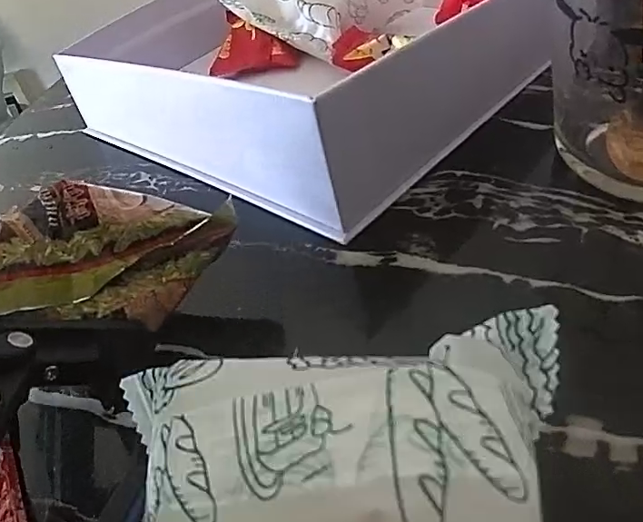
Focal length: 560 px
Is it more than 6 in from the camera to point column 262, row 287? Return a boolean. true
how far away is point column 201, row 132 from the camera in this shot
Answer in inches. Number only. 9.0
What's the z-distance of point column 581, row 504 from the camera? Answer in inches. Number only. 4.7
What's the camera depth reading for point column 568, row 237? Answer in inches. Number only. 7.3
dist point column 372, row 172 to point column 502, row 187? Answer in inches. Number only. 2.1
